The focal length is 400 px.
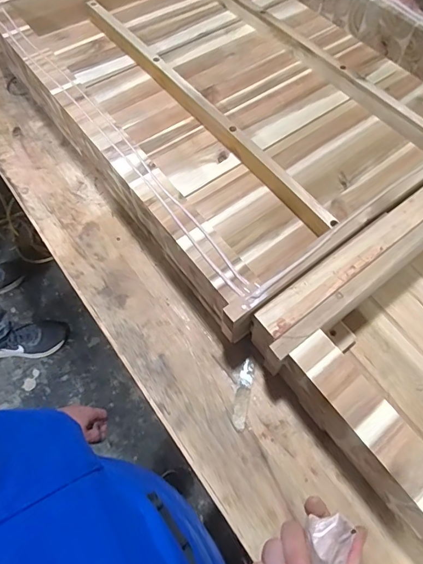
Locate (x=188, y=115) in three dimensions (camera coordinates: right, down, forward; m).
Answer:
(-0.044, -0.320, 0.733)

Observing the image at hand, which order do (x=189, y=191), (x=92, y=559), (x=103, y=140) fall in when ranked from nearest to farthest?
(x=92, y=559)
(x=103, y=140)
(x=189, y=191)

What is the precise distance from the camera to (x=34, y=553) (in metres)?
0.209

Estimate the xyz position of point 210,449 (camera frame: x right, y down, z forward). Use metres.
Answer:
(0.000, 0.209, 0.527)

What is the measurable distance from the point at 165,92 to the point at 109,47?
18.9 centimetres

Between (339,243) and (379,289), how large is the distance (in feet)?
0.430

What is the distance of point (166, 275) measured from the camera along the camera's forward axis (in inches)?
24.71

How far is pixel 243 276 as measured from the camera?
49.7 centimetres

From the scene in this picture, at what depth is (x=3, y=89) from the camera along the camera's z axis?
80.1cm

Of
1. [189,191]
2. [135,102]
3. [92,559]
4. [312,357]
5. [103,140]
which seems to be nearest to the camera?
[92,559]

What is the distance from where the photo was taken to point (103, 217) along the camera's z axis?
26.50 inches

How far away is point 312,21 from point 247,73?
24.6cm

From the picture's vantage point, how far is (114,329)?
586 millimetres

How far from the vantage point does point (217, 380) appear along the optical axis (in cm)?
56.0

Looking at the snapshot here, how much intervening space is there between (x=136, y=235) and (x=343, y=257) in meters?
0.333

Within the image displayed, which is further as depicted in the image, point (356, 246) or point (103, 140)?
point (103, 140)

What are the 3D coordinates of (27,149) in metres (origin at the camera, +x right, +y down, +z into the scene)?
(-0.343, -0.248, 0.732)

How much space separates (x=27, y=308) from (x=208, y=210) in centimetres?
109.7

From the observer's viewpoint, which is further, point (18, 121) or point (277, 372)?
point (18, 121)

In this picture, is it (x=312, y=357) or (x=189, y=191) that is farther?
(x=189, y=191)

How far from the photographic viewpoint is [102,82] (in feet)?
2.588

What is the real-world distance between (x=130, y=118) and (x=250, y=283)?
45.1 cm

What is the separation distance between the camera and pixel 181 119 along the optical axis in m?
0.732
